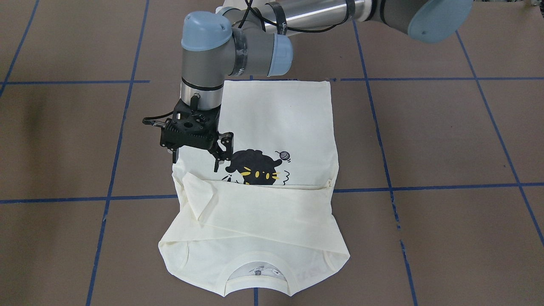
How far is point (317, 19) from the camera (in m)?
0.648
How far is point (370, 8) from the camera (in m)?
0.677
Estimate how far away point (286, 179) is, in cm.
85.2
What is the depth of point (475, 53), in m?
1.091
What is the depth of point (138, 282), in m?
0.725
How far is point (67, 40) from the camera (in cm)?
103.1
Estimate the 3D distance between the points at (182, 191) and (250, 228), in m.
0.215
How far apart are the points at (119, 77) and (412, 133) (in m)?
0.978
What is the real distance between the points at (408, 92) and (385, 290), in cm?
64.4
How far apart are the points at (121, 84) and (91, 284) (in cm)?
60.6
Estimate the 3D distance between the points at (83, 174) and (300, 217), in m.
0.627
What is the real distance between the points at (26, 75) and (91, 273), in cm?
70.5
